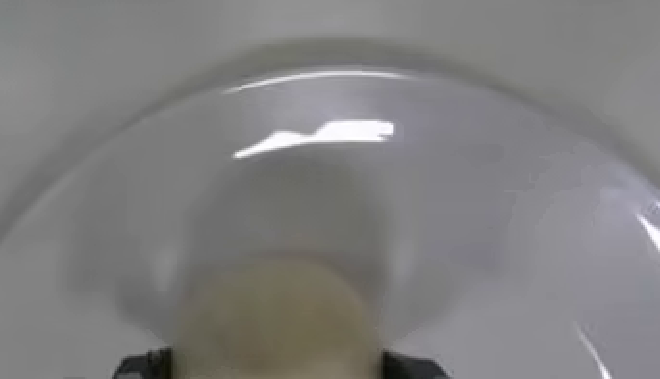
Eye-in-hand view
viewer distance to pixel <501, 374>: 0.251 meters.
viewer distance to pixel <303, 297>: 0.235 meters.
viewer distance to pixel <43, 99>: 0.255 meters.
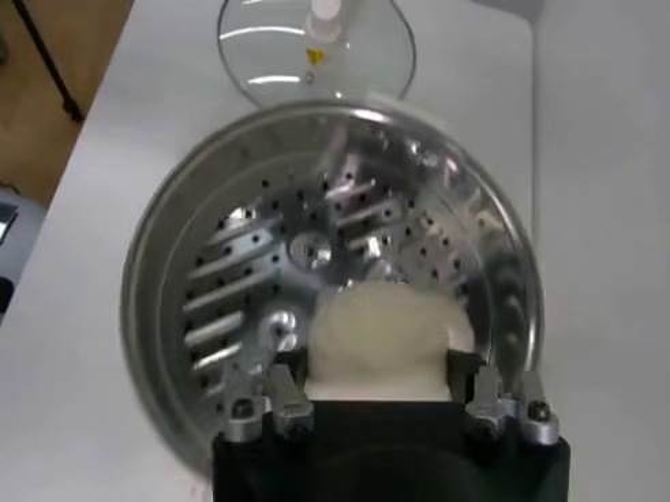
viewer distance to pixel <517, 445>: 0.146 meters.
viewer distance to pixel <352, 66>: 0.638 meters.
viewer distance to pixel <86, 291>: 0.495 meters.
